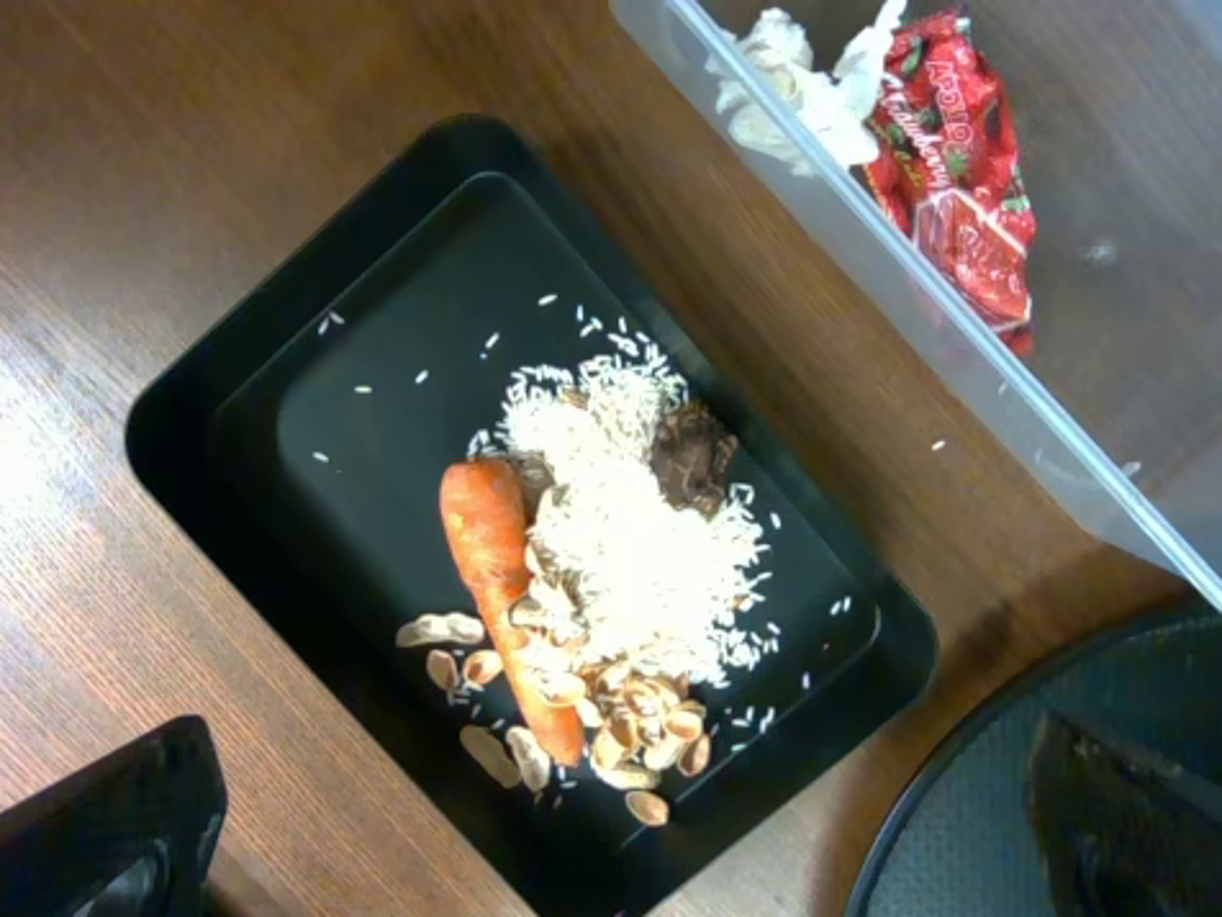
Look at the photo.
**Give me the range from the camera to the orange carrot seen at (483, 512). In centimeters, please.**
30.8

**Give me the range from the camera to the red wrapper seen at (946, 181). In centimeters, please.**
31.6

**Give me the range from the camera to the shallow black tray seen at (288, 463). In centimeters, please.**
33.7

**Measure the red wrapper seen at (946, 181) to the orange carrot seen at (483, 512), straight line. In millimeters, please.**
214

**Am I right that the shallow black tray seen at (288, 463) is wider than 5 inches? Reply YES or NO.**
YES

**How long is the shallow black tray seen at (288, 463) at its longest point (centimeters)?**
28.1

